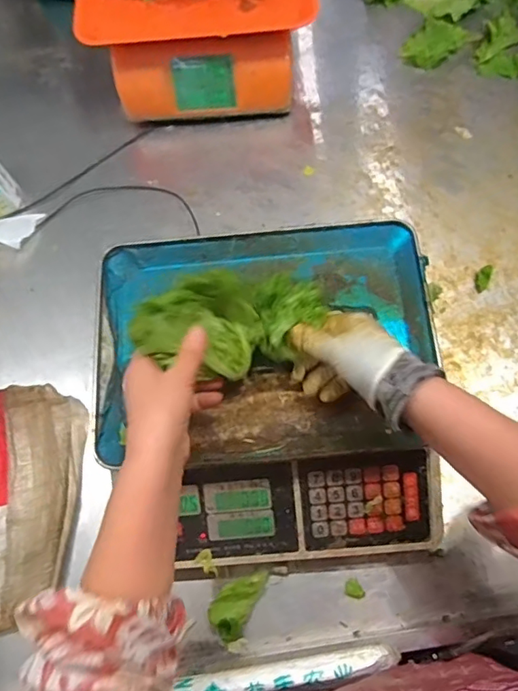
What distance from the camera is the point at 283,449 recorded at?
1.537 ft

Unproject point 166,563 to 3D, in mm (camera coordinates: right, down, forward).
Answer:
(-66, 159, 367)

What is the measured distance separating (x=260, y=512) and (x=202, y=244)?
0.281 meters

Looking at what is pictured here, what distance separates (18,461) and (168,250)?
29.1 centimetres

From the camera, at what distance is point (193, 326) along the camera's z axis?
43.5cm

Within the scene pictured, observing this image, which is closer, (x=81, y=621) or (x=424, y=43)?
(x=81, y=621)

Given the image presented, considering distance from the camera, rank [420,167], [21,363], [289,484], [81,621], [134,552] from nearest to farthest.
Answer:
[81,621] → [134,552] → [289,484] → [21,363] → [420,167]

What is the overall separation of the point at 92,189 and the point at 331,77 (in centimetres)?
37.9

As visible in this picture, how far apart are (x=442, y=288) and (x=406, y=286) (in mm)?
130

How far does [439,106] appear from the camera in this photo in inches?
29.07

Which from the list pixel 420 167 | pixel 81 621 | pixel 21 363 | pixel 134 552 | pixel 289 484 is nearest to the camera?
pixel 81 621

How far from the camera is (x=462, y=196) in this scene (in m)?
0.675

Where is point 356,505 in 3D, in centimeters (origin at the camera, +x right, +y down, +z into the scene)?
(9.5, 15.8, 49.6)

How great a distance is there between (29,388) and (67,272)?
164 mm

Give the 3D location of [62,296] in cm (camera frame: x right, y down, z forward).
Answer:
(-25.0, -5.9, 67.5)

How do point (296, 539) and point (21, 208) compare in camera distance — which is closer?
point (296, 539)

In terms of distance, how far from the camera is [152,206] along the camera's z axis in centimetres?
70.8

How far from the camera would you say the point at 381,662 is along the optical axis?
0.443 m

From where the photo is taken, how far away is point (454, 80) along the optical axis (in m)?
0.750

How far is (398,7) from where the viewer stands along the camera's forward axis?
31.79 inches

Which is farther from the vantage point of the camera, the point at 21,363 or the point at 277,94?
the point at 277,94

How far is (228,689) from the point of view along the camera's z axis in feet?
1.424

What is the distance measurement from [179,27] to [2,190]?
298 mm
